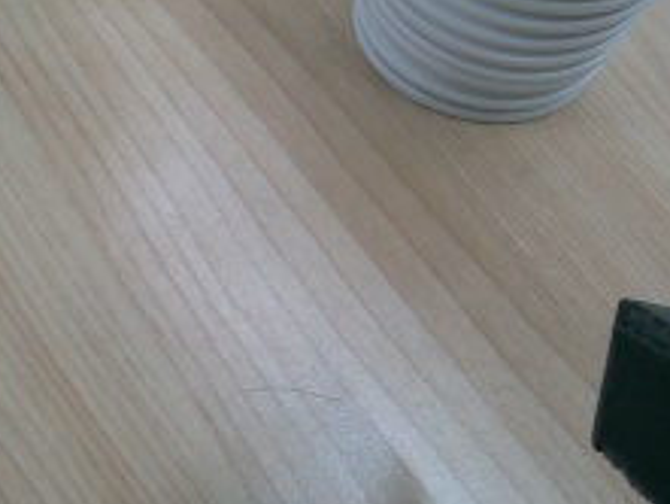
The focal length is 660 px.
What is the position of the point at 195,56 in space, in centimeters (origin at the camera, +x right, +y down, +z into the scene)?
(-4.0, -5.5, 18.6)

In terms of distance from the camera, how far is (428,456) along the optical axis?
143 millimetres

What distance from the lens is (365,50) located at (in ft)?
0.632

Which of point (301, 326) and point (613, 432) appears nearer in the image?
point (613, 432)

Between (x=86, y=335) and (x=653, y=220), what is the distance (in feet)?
0.476

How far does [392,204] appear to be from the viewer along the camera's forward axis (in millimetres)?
173

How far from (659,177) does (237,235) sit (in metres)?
0.114

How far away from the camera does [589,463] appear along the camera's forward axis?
14.9 centimetres

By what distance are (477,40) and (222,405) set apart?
10.5 cm

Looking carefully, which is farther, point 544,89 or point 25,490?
point 544,89

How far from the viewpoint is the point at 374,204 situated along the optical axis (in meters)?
0.172

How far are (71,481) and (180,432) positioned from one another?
0.024m

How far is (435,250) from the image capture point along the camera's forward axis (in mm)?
168

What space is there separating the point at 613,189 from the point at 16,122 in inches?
6.23

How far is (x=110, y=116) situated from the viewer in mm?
171

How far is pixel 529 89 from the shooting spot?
181mm

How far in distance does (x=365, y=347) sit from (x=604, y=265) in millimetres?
66

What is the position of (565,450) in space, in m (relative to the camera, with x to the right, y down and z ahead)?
(0.049, 0.043, 0.149)

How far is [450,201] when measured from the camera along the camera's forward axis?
17.6 centimetres

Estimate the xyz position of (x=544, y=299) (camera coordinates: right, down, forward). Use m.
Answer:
(0.049, 0.012, 0.167)

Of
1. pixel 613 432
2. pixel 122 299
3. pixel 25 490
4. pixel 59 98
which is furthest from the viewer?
pixel 59 98

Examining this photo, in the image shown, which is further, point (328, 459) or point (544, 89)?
point (544, 89)

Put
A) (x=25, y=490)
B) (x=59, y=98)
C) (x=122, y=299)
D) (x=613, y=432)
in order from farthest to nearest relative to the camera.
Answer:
(x=59, y=98) → (x=122, y=299) → (x=25, y=490) → (x=613, y=432)
